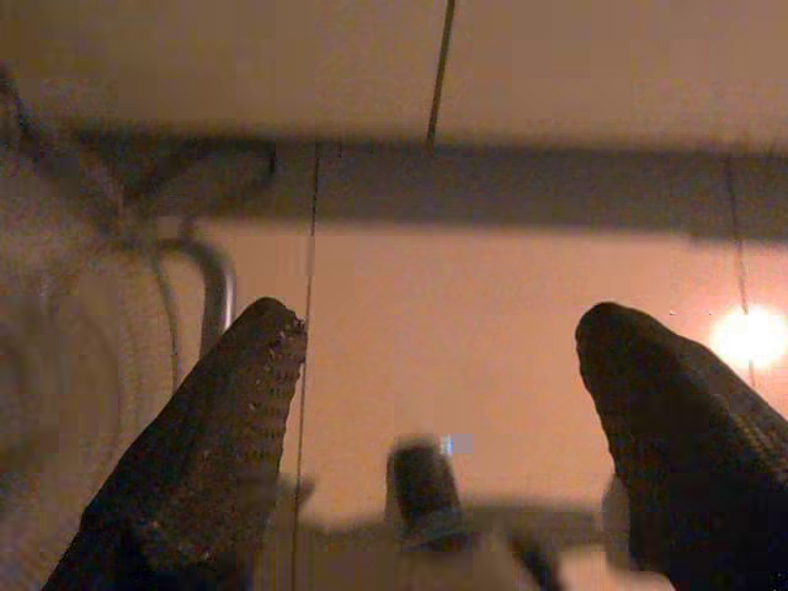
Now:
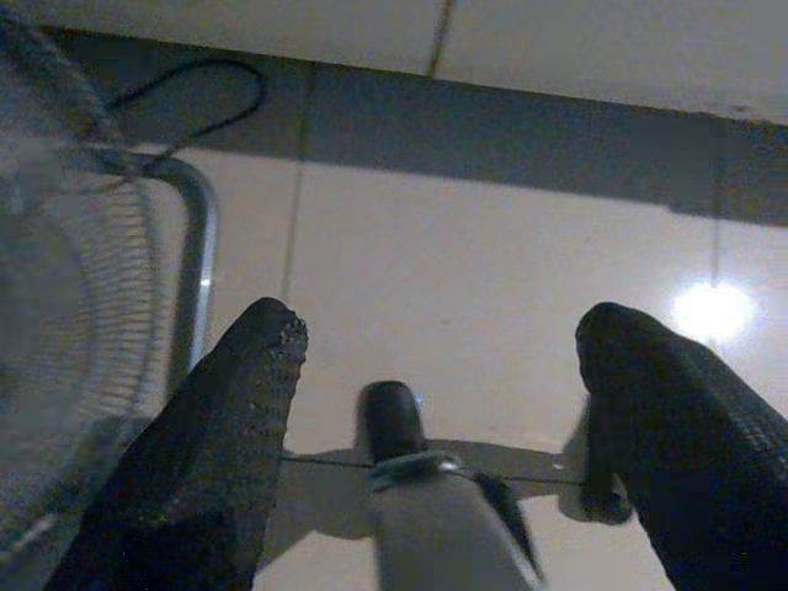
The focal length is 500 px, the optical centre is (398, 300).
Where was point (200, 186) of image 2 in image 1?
[216, 253]
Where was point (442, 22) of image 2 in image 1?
[437, 85]
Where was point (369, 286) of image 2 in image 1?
[388, 344]
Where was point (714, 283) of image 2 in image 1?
[745, 313]
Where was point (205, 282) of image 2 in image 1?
hidden
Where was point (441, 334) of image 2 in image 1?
[465, 387]
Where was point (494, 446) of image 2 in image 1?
[531, 503]
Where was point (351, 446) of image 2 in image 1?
[383, 517]
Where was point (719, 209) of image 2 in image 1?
[739, 239]
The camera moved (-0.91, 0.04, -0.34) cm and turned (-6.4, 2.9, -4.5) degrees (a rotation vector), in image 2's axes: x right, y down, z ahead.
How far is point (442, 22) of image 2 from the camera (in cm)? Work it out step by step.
Same point in image 1: (437, 85)
Lens distortion: small
Corrected for the turn = (437, 85) rotated by (6.4, -2.9, 4.5) degrees = (433, 19)
Parallax in x = 433 − 442 = -9 px, too small to triangulate
Depth by eye ≈ 49.4 cm
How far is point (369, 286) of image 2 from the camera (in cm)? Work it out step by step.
Same point in image 1: (388, 344)
Lens distortion: small
Corrected for the turn = (388, 344) rotated by (6.4, -2.9, 4.5) degrees = (361, 286)
Parallax in x = 361 − 369 = -8 px, too small to triangulate
Depth by eye ≈ 64.1 cm
